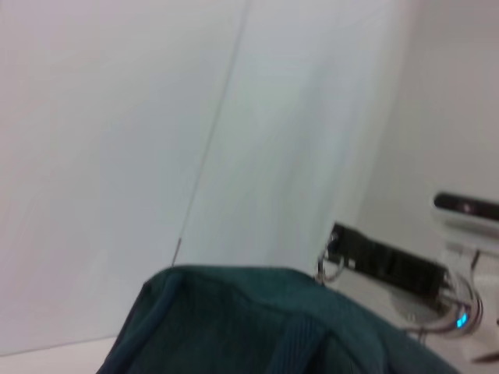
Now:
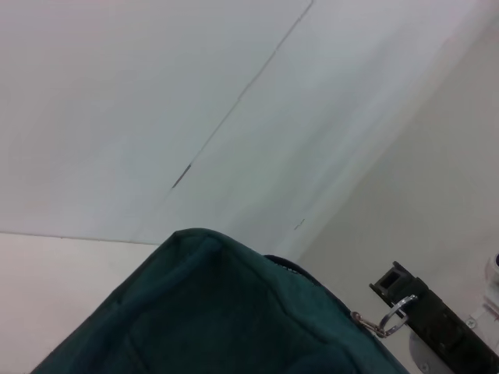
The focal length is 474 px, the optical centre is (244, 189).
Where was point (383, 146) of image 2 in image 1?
[368, 164]
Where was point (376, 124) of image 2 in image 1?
[348, 147]
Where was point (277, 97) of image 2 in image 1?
[239, 153]
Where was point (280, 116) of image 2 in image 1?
[249, 169]
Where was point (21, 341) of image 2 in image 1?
out of view
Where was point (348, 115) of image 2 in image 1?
[316, 148]
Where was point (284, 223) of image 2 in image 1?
[301, 266]
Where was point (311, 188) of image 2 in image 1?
[313, 225]
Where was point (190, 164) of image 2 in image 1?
[182, 237]
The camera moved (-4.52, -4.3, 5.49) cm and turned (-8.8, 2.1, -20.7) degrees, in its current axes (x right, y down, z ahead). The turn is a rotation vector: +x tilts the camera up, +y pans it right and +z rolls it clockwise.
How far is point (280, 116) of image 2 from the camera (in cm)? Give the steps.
In image 1: (249, 169)
Lens distortion: small
Corrected for the turn = (249, 169) rotated by (8.8, -2.1, 20.7) degrees = (252, 97)
Parallax in x = 252 − 280 = -28 px
Pixels from centre = 252 − 244 = 8 px
Depth = (focal length × move right − pixels from centre × move ahead) ÷ parallax = (474 × (-4.52) − 8 × 5.49) ÷ (-28) = (-2142.48 − 43.92) ÷ (-28) = -2186.4 ÷ (-28) = 78.1 cm
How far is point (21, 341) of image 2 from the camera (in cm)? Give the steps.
In image 1: out of view, so can't triangulate
Estimated depth ≈ 36.9 cm
